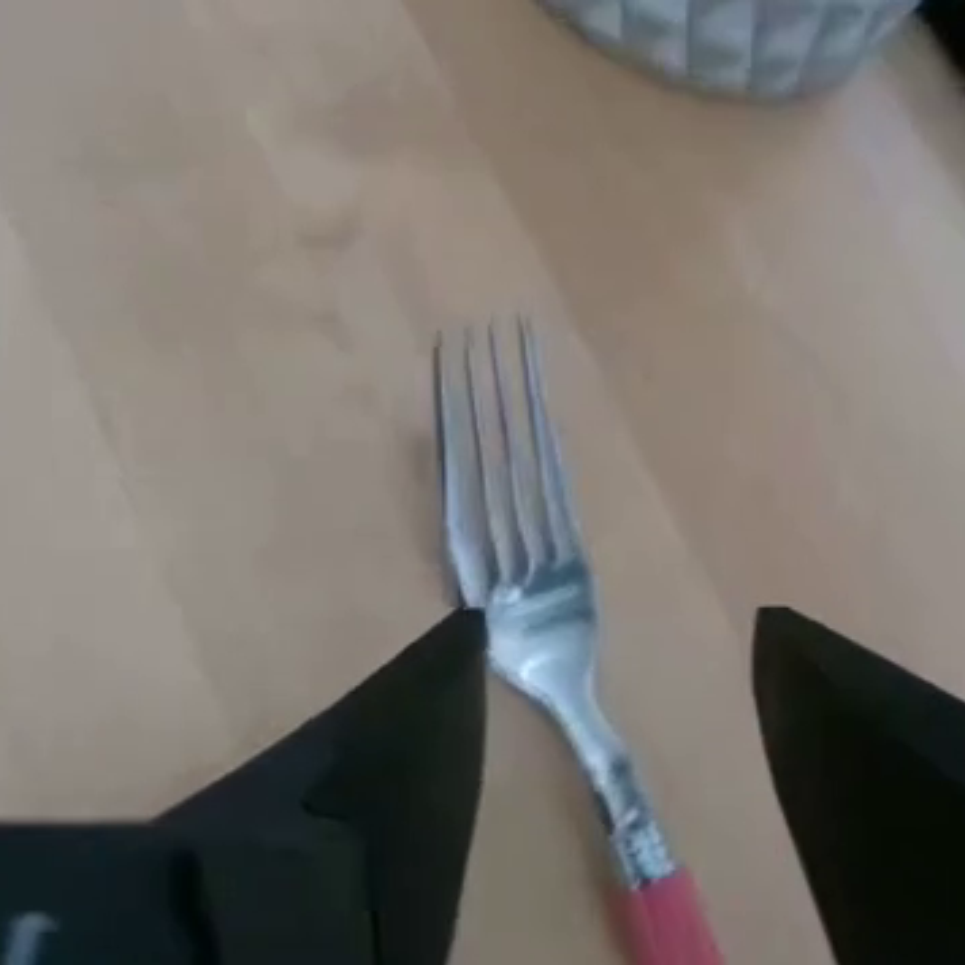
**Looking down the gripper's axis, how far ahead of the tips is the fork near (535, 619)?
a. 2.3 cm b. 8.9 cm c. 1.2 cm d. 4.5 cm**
d

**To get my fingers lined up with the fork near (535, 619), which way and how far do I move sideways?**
left by 1.0 cm

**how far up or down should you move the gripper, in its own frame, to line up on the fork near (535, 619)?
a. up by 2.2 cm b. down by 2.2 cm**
b

